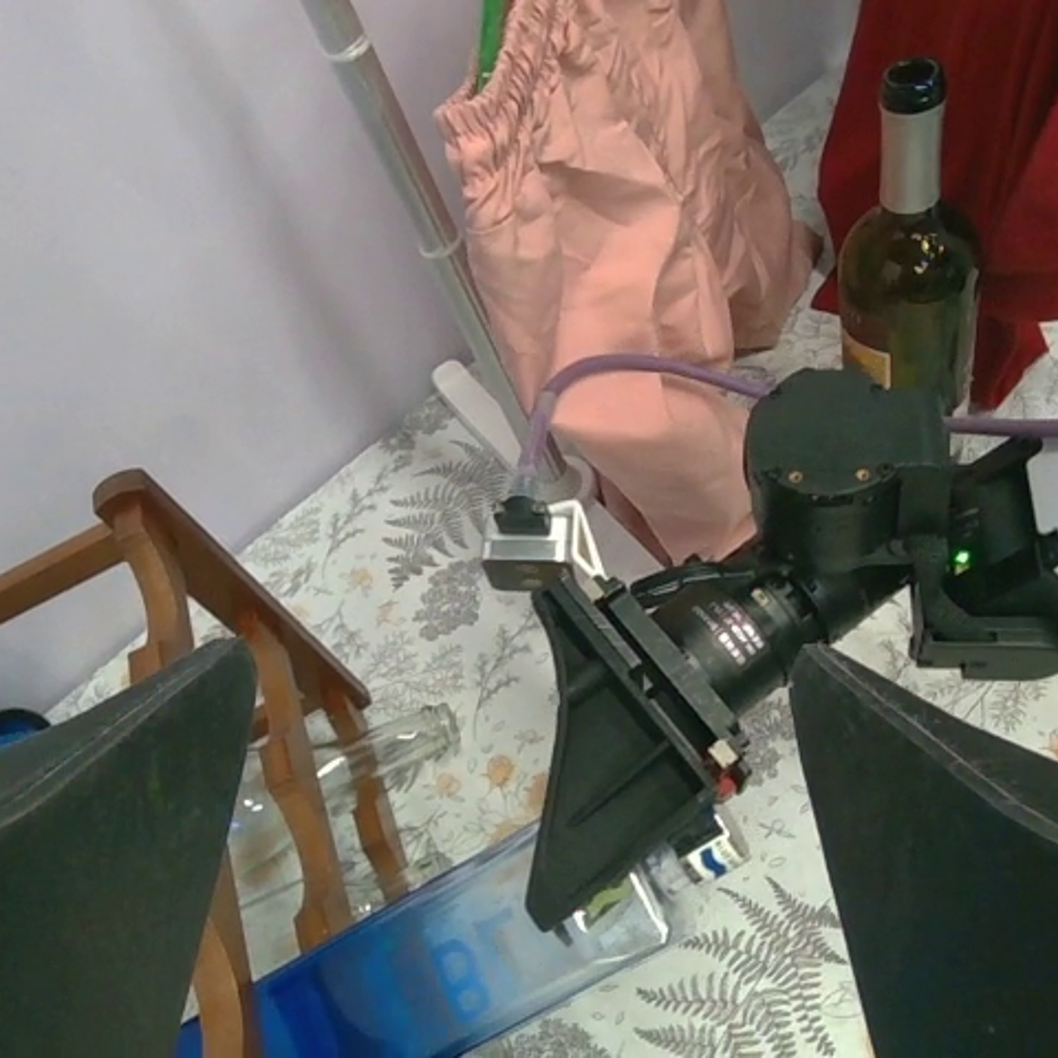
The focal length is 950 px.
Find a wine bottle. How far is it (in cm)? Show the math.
Position in the image: (909, 247)
Edges: (849, 235), (970, 235)
Size in the image = 970 - 849 = 121 px
Actual size ≈ 6.1 cm
Distance from the camera = focal length × actual size / size in the image = 950 × 6.1 / 121 = 47.9 cm
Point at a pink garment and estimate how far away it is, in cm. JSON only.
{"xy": [635, 241], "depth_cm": 46.7}
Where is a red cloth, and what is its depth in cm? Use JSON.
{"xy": [1045, 192], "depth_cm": 47.1}
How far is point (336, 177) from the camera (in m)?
0.676
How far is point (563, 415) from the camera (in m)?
0.443
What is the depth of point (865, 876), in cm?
11.6
